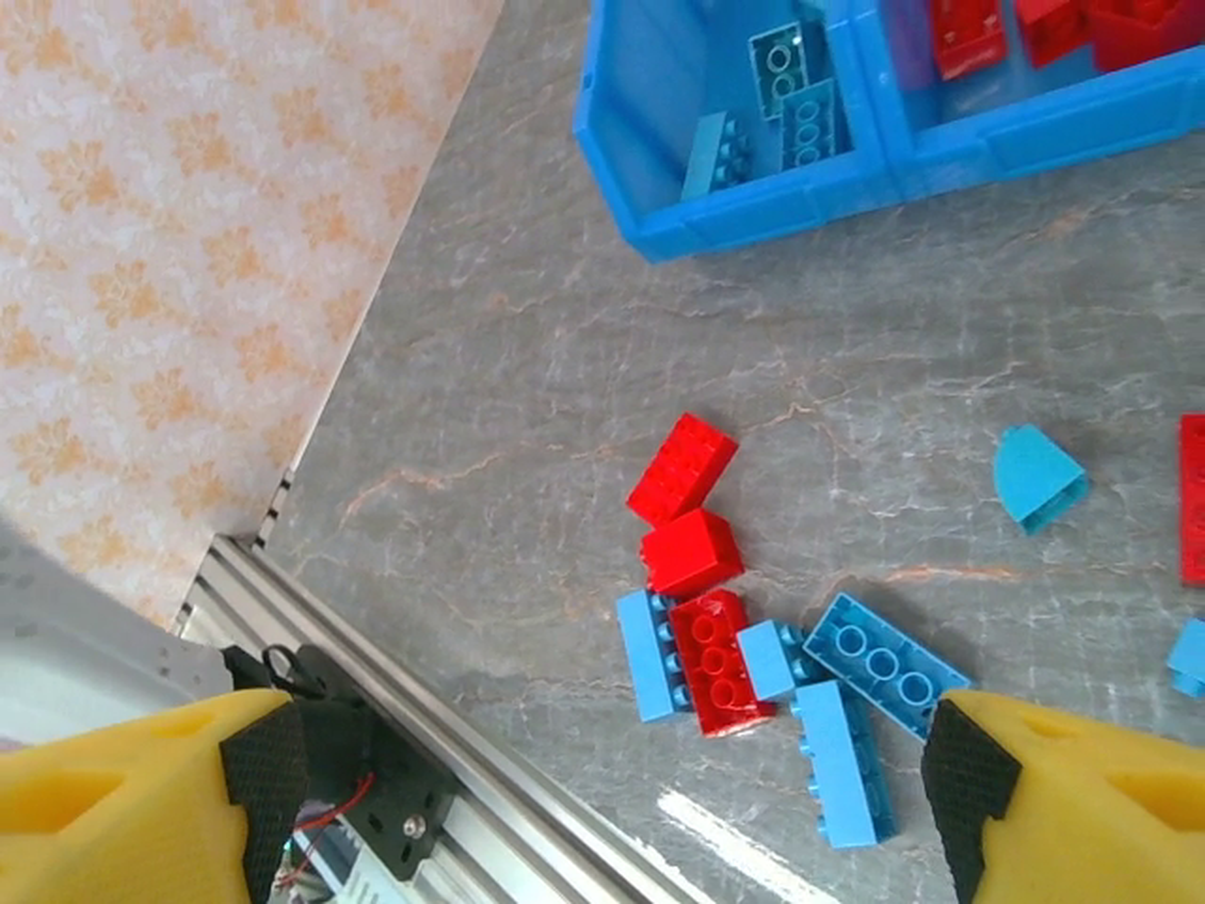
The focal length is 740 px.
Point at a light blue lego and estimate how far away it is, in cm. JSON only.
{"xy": [855, 645], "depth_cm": 32.8}
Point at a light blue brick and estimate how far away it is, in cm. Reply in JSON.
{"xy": [780, 667], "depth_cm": 32.7}
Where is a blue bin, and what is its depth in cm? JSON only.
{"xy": [667, 61], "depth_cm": 47.0}
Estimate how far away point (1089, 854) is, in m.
0.063
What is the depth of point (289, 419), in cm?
74.0
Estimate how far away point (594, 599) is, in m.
0.435
